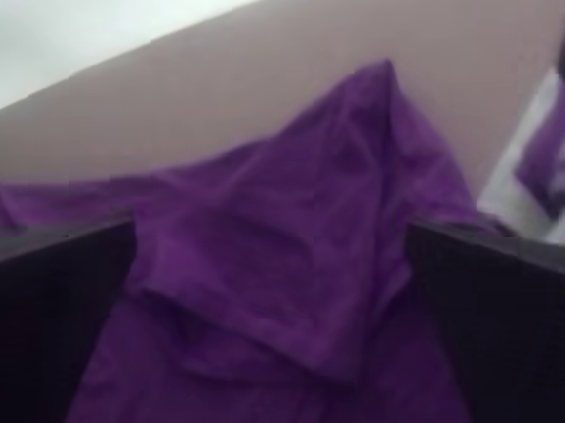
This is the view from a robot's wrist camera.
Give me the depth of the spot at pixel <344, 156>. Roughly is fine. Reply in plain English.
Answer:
Along the camera's viewing axis, the spot at pixel <344, 156> is 26 centimeters out.
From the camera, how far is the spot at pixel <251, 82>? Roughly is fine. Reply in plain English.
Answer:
The estimated depth of the spot at pixel <251, 82> from the camera is 33 centimeters.
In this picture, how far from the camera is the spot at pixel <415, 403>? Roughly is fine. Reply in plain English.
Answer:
The spot at pixel <415, 403> is at a depth of 22 centimeters.
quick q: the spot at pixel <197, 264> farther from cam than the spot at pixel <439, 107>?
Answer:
Yes.
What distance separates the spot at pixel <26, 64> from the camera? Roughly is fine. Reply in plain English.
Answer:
The distance between the camera and the spot at pixel <26, 64> comes out to 69 centimeters.
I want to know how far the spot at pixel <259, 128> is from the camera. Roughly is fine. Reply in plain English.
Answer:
Looking through the camera, the spot at pixel <259, 128> is about 32 centimeters away.
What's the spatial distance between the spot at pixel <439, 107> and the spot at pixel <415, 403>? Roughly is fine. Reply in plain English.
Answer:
A string stretched from the spot at pixel <439, 107> to the spot at pixel <415, 403> would measure 17 centimeters.
